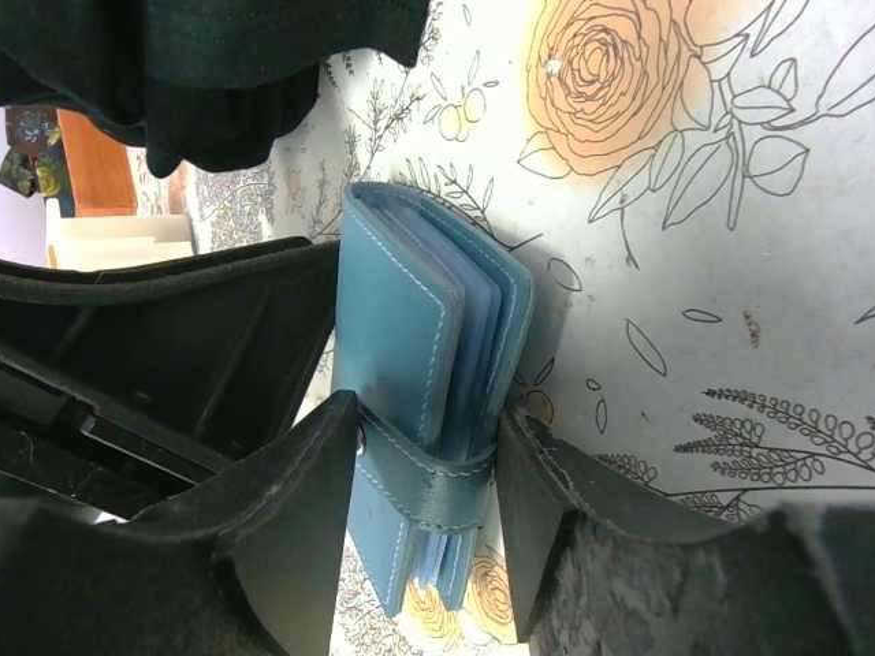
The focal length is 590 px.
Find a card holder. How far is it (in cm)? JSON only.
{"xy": [402, 315], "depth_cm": 13.7}
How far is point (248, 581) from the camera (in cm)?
6.1
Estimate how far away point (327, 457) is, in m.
0.106
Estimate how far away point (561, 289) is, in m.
0.132
